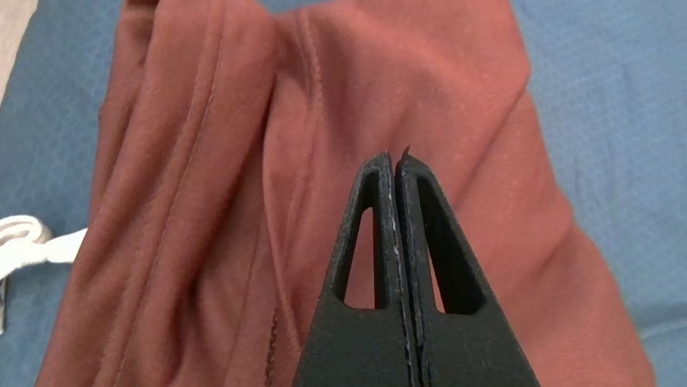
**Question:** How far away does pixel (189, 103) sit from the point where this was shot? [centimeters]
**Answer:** Roughly 16.1 cm.

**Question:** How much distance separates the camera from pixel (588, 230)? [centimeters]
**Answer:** About 27.5 cm.

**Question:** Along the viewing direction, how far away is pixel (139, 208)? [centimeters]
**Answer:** Depth: 16.1 cm.

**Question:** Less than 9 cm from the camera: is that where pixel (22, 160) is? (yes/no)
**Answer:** No

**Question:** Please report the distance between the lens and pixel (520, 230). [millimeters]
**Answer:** It's about 194 mm away.

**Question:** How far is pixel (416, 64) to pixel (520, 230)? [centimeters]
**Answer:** It's about 8.2 cm.

